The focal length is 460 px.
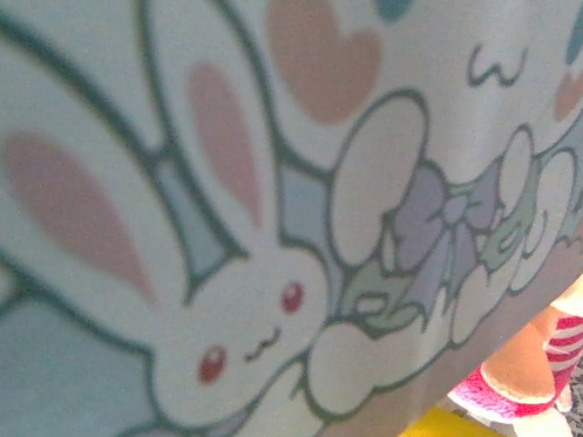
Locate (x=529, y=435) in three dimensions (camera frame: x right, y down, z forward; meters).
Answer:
(0.120, 0.110, 0.236)

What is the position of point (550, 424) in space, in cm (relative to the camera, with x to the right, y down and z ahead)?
(13.1, 10.4, 23.6)

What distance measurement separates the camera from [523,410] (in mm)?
225

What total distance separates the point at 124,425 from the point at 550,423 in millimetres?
257

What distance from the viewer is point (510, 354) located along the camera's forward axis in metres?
0.20

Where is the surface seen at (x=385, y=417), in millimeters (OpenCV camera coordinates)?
(14, 29, 68)

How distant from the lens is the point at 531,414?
22.5 centimetres

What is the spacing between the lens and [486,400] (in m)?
0.23

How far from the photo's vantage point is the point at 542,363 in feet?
0.64

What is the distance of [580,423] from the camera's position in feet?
1.78

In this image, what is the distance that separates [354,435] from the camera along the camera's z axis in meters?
0.07

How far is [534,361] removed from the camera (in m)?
0.20

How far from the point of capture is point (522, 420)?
9.33 inches
